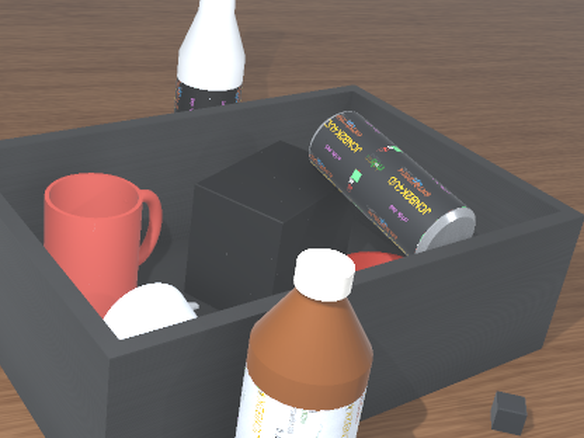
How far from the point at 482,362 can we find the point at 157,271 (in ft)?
0.862

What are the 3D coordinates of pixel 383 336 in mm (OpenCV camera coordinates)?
(59, 75, 605)

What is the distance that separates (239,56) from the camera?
0.814 m

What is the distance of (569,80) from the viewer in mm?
1318

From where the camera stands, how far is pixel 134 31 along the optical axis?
4.162 feet

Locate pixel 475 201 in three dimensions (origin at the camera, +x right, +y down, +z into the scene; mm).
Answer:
(145, -14, 751)

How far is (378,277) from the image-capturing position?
0.573 metres

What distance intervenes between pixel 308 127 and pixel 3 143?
0.930ft

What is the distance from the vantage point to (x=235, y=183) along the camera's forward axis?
0.695 metres

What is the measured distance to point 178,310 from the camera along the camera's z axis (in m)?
0.602

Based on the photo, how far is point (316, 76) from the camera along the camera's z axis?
120.6cm

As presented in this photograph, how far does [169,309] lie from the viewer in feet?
1.968

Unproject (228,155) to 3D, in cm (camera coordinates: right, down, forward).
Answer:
(-5.5, -5.5, 78.8)

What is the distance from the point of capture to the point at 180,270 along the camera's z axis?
0.760m
